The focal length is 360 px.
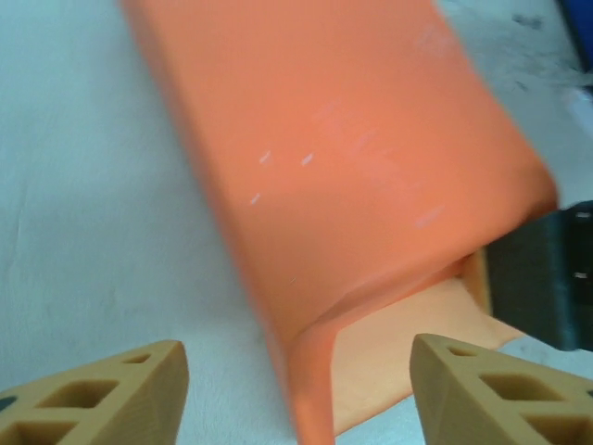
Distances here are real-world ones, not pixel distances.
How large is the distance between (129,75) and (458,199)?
0.208m

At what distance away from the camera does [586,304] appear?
0.491 ft

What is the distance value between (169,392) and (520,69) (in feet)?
1.134

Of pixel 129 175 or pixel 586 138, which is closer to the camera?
pixel 129 175

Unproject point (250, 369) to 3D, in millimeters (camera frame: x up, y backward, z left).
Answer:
(-79, -192, 22)

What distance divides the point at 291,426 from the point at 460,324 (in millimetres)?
118

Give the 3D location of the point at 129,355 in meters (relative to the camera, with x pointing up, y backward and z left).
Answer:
(-0.031, -0.082, 0.037)

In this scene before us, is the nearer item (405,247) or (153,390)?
(153,390)

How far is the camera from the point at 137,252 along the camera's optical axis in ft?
0.649

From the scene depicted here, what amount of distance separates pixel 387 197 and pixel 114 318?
15.0 cm

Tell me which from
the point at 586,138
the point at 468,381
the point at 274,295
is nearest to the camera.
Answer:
the point at 468,381

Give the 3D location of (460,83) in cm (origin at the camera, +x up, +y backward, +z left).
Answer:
(6.9, -18.1, -8.5)

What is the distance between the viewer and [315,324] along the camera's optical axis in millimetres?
134

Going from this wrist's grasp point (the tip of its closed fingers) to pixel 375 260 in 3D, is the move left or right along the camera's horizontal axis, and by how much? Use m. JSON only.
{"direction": "right", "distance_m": 0.032}

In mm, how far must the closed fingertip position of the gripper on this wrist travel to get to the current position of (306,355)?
45

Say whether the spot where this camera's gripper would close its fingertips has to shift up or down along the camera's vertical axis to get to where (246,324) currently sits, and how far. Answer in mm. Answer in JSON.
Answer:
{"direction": "down", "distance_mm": 23}

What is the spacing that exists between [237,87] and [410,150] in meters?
0.082

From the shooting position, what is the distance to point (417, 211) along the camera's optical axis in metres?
0.155

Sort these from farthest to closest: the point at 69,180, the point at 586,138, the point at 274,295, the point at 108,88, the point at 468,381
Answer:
the point at 586,138 > the point at 108,88 > the point at 69,180 > the point at 274,295 > the point at 468,381

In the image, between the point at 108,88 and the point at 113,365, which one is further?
the point at 108,88

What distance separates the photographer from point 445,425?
7.4 centimetres

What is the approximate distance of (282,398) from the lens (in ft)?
0.625

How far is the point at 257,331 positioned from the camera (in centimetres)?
19.8

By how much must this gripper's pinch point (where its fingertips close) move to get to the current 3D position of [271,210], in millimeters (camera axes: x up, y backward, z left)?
(38, -50, 9)

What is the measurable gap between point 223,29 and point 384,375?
198mm

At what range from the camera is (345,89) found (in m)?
0.167

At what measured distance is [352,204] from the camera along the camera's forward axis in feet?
0.493
